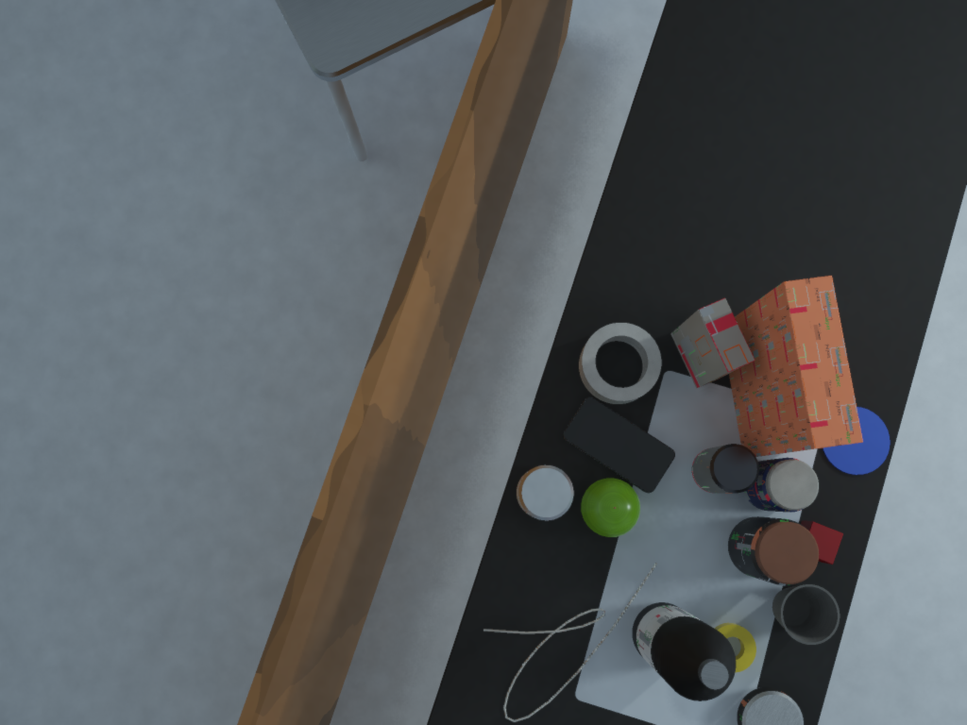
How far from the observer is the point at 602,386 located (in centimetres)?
134.4

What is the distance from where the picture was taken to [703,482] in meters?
1.323

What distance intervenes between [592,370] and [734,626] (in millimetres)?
412

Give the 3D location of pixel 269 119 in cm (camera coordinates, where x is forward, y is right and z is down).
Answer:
(221.6, -50.5, -57.4)

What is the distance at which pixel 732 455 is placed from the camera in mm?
1256

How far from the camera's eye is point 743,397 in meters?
1.333

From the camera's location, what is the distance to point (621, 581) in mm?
1353

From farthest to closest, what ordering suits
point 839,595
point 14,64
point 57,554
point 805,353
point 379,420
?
point 14,64, point 57,554, point 839,595, point 379,420, point 805,353

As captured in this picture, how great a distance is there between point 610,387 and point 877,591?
43.02 inches

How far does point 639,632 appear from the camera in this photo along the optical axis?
128.3 centimetres

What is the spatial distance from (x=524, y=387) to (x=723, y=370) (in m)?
0.931

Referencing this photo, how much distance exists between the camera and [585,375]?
134.7cm

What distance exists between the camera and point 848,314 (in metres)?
1.406

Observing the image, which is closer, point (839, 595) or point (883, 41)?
point (839, 595)

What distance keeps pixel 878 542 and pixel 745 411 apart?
953 millimetres

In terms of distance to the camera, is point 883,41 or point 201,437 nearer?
point 883,41

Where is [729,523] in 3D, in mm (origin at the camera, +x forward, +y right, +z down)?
(1364, 357, 234)

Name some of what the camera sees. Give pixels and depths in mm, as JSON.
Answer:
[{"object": "phone", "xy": [619, 445], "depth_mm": 1372}]
